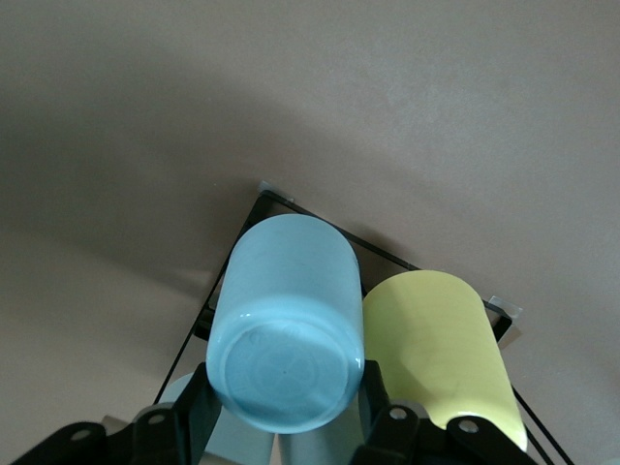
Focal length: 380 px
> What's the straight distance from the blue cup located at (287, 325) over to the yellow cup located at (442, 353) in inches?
3.1
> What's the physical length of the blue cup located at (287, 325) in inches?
3.7
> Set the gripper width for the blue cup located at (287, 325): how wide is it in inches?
2.2
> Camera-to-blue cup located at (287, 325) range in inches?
4.9
